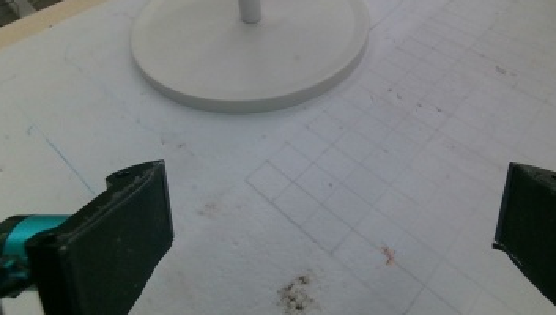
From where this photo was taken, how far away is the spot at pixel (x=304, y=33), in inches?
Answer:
It's roughly 11.6 in from the lens.
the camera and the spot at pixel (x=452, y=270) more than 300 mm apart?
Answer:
no
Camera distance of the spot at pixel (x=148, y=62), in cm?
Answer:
The depth is 28.5 cm.
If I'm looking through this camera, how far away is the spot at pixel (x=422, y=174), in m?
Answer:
Roughly 0.219 m.
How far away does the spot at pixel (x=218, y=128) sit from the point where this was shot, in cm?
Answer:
The depth is 25.3 cm.
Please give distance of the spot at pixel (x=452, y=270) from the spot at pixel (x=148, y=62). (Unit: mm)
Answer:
Estimated: 266 mm.
